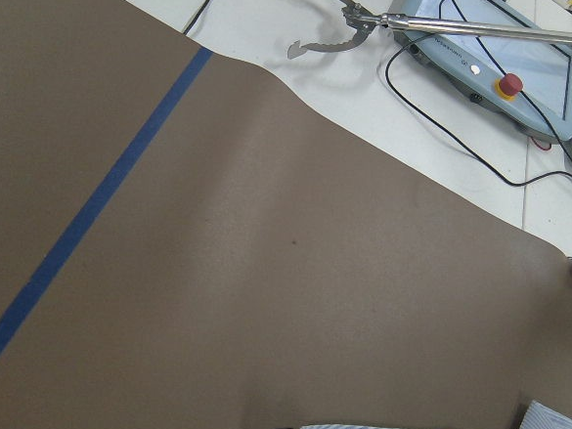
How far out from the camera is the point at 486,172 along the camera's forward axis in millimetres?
580

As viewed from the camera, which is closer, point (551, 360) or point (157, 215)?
point (157, 215)

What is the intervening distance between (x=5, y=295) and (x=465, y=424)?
0.286 metres

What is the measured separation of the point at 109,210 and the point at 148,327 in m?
0.073

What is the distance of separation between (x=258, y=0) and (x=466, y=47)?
29.3cm

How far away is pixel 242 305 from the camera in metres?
0.276

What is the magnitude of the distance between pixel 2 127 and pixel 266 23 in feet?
1.165

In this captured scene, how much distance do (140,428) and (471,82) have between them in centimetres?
56.5

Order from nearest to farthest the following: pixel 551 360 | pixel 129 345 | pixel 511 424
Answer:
pixel 129 345 < pixel 511 424 < pixel 551 360

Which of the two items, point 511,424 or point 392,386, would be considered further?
point 511,424

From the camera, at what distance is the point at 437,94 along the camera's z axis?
1.993 ft

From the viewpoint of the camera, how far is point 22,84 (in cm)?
28.3

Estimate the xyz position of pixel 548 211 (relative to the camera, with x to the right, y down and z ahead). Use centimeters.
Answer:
(34.4, -0.4, 59.2)

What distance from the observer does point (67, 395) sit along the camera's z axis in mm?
224

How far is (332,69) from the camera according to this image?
0.551 meters

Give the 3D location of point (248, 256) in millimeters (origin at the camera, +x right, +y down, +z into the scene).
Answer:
(-24, 27, 291)

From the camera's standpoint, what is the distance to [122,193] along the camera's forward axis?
277 millimetres

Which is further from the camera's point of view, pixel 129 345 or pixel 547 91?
pixel 547 91

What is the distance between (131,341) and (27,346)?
4.9 cm

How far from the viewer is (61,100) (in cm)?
28.8

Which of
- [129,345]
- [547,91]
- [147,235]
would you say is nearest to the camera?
[129,345]

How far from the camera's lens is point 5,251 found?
24.0 cm

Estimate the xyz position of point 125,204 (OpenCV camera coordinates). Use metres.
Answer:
(-0.096, -0.006, 0.275)
